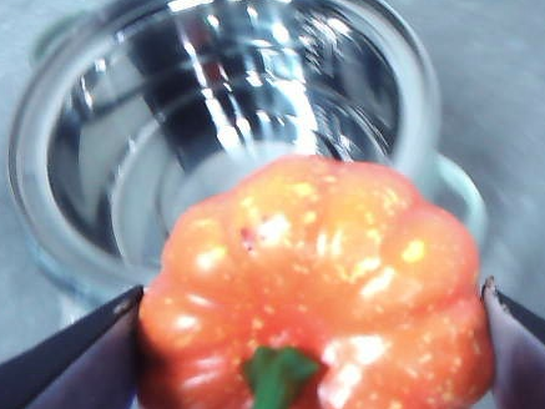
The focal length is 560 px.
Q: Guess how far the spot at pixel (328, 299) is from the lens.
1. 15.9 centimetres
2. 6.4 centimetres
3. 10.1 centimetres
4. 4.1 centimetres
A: 3
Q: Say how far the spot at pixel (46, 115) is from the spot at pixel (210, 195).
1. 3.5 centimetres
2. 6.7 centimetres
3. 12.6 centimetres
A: 3
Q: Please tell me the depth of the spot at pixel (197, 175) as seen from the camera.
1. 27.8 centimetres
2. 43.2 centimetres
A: 2
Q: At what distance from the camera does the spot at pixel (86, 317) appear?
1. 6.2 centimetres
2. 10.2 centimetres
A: 2
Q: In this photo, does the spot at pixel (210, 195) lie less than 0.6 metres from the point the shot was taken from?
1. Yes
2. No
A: 1
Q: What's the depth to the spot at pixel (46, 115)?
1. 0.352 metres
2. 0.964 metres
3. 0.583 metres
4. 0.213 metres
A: 1
